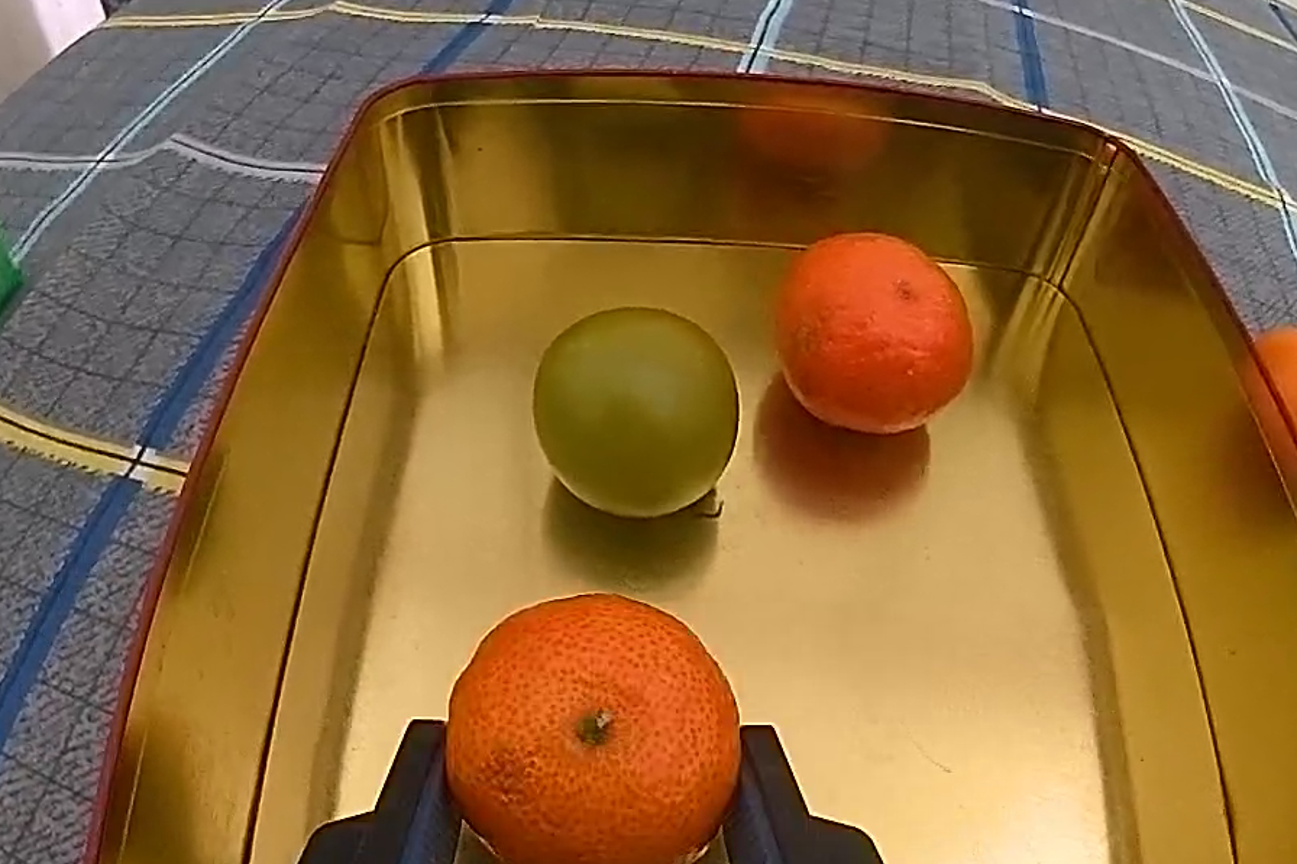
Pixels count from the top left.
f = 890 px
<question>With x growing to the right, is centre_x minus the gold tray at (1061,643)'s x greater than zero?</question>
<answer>no</answer>
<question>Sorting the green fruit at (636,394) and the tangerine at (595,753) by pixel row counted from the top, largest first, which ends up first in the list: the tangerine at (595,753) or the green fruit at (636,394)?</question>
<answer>the tangerine</answer>
